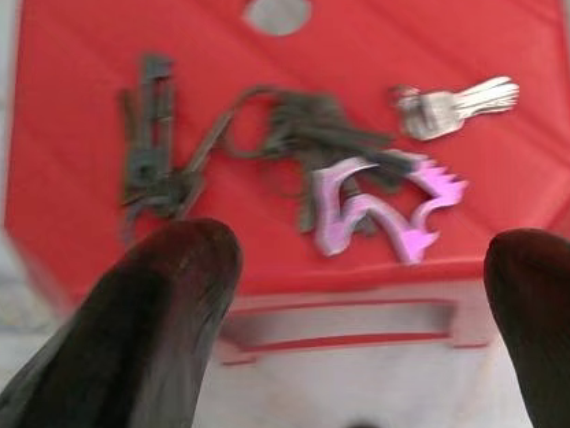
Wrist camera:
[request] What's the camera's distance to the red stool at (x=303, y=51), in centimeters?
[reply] 25.0 cm
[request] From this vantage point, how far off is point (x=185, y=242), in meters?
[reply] 0.086 m
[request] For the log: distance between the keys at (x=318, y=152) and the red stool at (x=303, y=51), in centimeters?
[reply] 5.6 cm
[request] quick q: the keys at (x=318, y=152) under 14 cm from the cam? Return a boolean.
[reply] false
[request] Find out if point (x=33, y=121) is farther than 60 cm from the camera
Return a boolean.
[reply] false
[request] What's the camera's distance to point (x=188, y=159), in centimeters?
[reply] 24.0 cm
